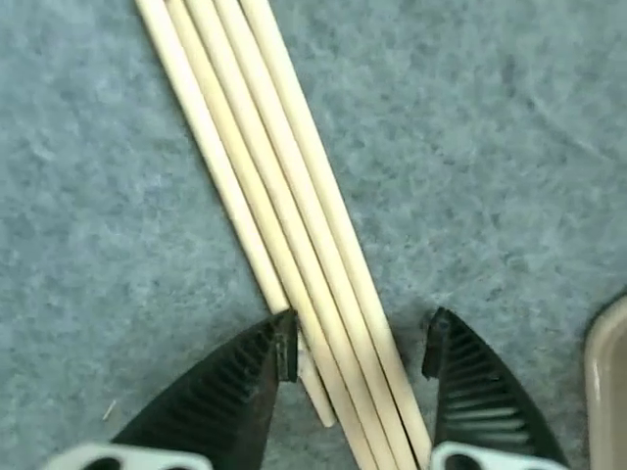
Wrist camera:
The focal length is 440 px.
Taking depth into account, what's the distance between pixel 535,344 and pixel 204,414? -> 96 millimeters
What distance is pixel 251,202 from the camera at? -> 111 millimeters
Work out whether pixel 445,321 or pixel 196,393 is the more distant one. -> Pixel 445,321
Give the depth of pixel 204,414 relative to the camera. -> 86 millimeters
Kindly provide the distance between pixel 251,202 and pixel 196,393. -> 46 millimeters
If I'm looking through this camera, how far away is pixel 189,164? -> 110 millimeters
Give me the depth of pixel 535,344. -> 130 millimeters
